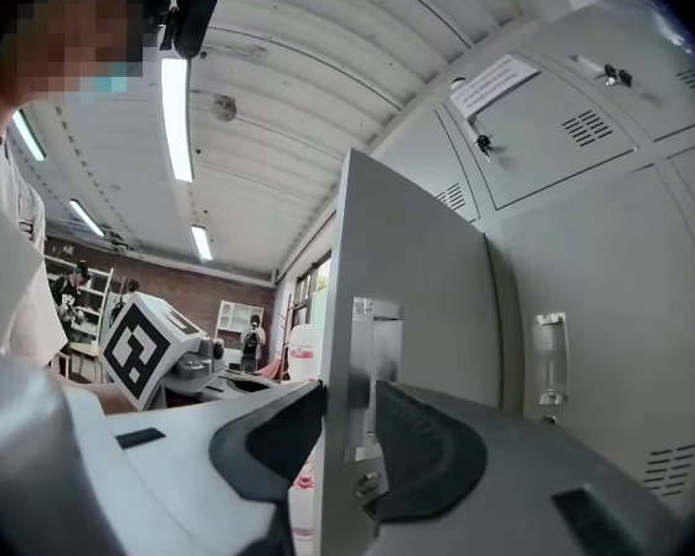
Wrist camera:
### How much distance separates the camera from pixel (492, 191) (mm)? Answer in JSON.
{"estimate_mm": 260}

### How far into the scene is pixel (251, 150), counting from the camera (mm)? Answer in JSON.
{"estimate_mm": 1591}

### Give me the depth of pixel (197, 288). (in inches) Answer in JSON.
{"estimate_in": 146.7}

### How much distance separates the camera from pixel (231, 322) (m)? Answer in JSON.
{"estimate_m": 3.855}

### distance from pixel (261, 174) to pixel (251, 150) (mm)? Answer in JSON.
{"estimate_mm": 317}

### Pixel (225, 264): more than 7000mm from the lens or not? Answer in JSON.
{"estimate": false}

